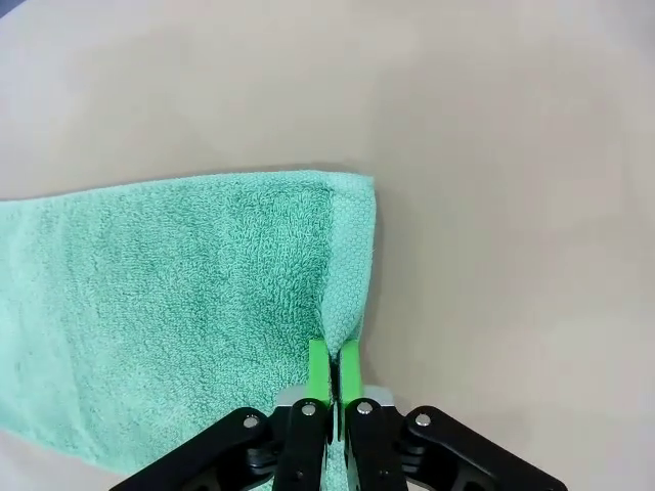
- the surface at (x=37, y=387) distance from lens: 171 millimetres.
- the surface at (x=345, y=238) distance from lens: 138 millimetres.
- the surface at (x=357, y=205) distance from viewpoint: 136 millimetres.
